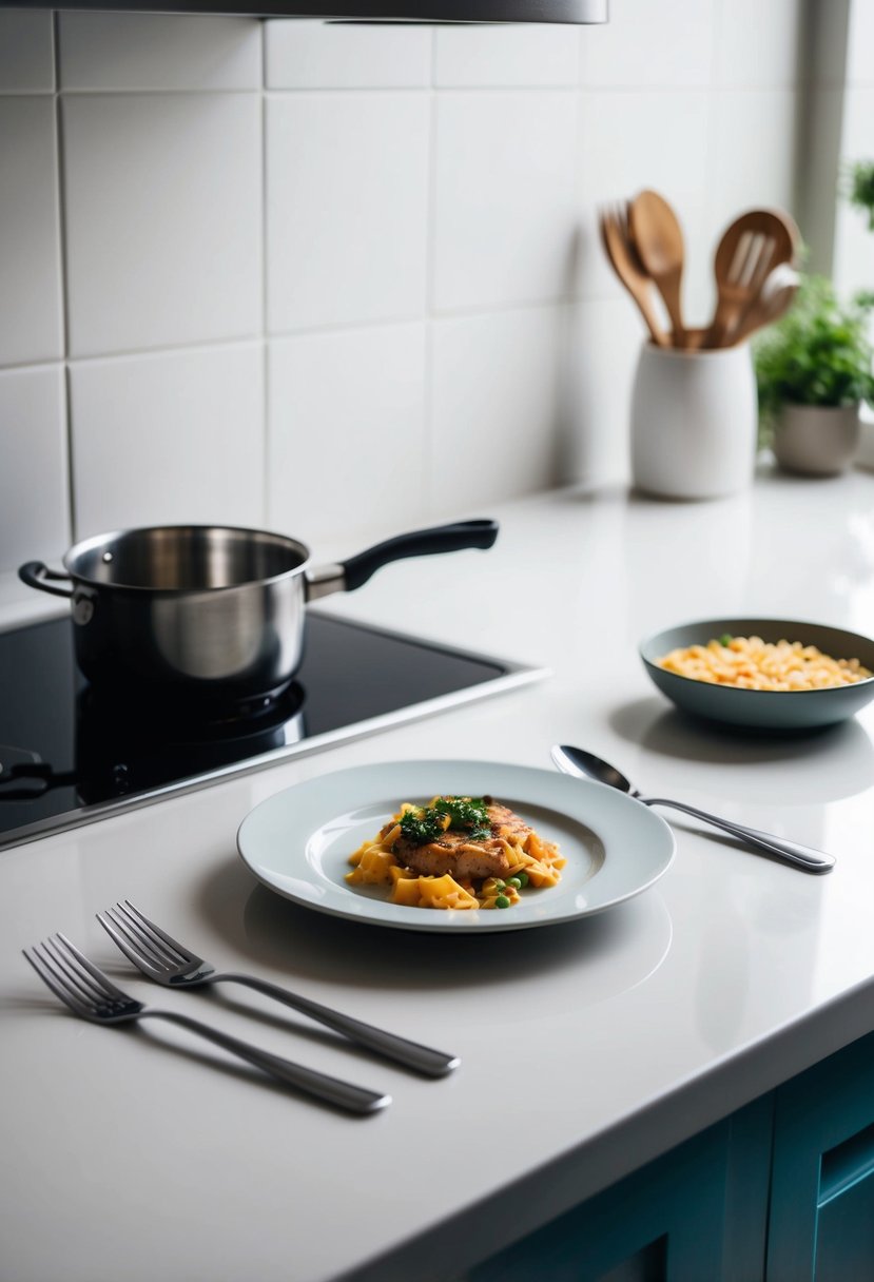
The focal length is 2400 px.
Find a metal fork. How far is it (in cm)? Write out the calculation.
Pixel: (127, 1009)
Endpoints: (22, 950), (384, 1107)
Span in pixels = √((384 - 22)² + (1107 - 950)²) = 395 px
True span ≈ 21.3 cm
Depth = focal length · true span / span in pixels = 2400 · 21.3 / 395 = 129.4 cm
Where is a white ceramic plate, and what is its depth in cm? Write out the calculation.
Pixel: (372, 795)
Endpoints: (237, 837), (672, 845)
Span in pixels = √((672 - 237)² + (845 - 837)²) = 435 px
True span ≈ 26.4 cm
Depth = focal length · true span / span in pixels = 2400 · 26.4 / 435 = 145.7 cm
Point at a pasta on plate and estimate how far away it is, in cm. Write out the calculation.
Pixel: (457, 855)
Endpoints: (351, 855), (559, 855)
Span in pixels = 559 - 351 = 208 px
True span ≈ 12.1 cm
Depth = focal length · true span / span in pixels = 2400 · 12.1 / 208 = 139.6 cm
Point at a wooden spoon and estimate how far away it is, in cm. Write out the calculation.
Pixel: (660, 251)
Endpoints: (645, 191), (683, 346)
Span in pixels = √((683 - 645)² + (346 - 191)²) = 160 px
True span ≈ 16.1 cm
Depth = focal length · true span / span in pixels = 2400 · 16.1 / 160 = 241.5 cm
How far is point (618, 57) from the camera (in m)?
2.39
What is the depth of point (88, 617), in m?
1.64
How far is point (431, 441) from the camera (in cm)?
230.0
